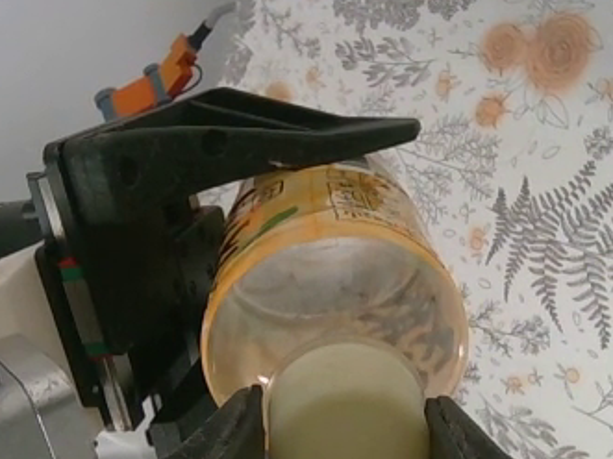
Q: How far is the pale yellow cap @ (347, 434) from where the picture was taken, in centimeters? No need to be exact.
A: ~14 cm.
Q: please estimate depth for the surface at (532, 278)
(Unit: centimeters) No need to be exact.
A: ~44 cm.
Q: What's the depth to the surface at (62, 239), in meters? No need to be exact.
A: ~0.20 m.
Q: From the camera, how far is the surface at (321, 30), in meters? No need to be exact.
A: ~0.61 m.
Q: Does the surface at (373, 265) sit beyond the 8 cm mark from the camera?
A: Yes.
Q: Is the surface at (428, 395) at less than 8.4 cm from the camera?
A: No.
